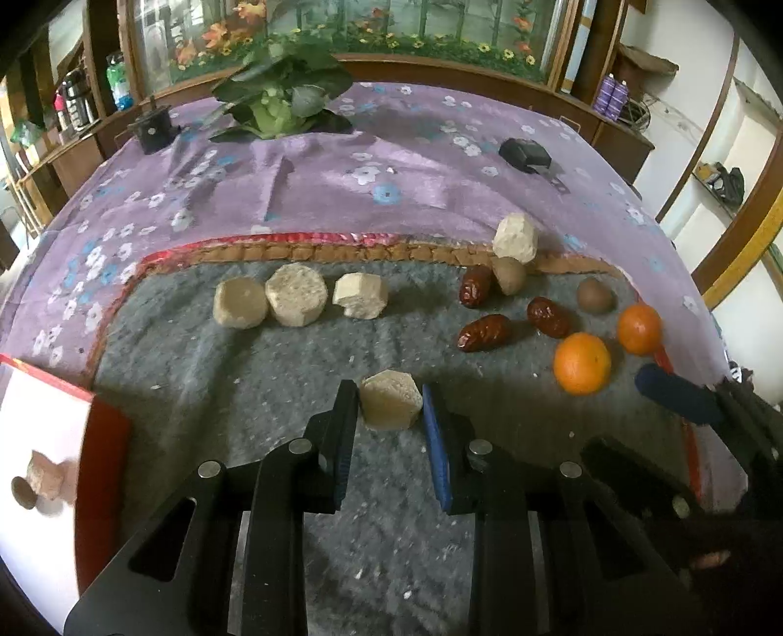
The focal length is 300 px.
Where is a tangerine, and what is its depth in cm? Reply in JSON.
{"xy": [583, 361], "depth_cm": 12.6}
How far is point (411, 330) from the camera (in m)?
0.15
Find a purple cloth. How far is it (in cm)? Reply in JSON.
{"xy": [420, 166], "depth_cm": 23.2}
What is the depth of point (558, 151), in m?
0.34
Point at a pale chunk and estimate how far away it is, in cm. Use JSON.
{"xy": [297, 294], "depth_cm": 14.5}
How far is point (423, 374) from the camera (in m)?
0.14
